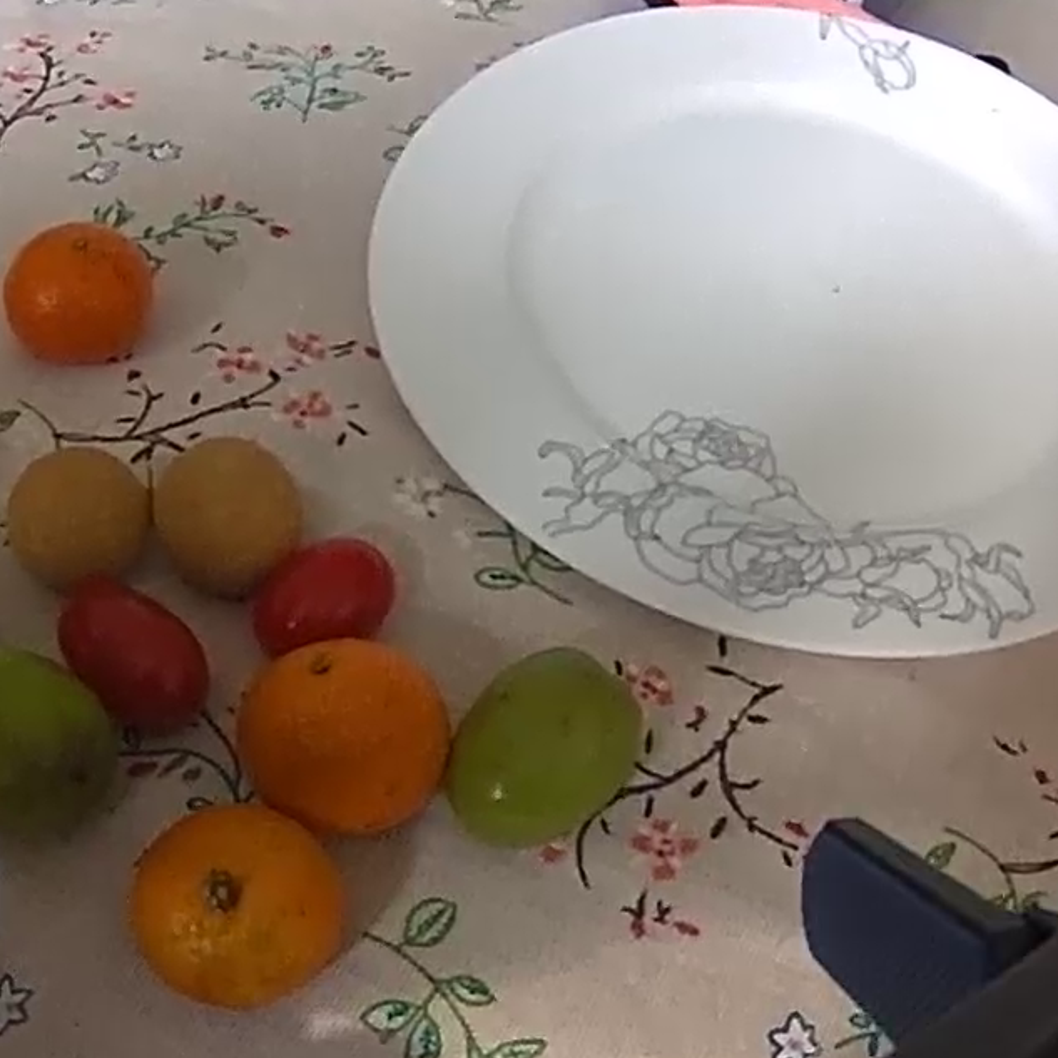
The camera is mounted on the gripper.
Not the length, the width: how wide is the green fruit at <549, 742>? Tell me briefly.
Around 34 millimeters across.
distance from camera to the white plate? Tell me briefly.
About 271 millimeters from the camera.
